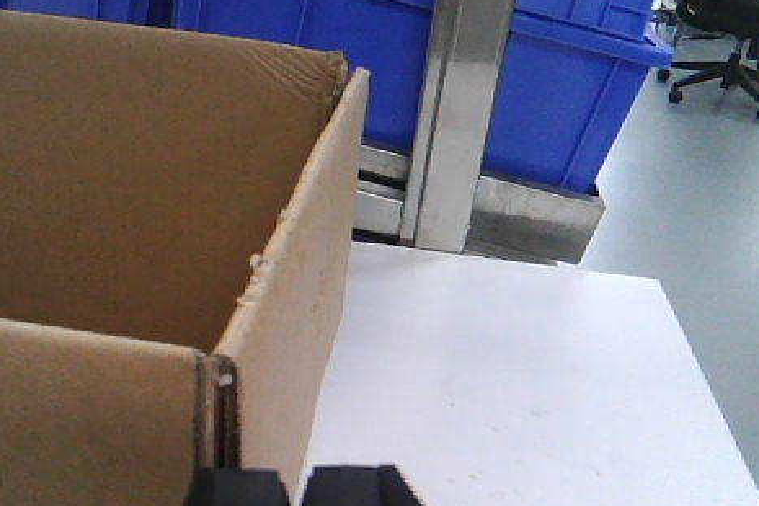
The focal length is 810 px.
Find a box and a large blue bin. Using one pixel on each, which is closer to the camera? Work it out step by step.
Box: pixel (54, 263), depth ≈ 47.0 cm
Large blue bin: pixel (570, 80), depth ≈ 74.1 cm
Comparison: 47.0 < 74.1
Answer: box
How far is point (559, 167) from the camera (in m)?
0.79
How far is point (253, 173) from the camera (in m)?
0.42
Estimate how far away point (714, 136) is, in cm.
311.8
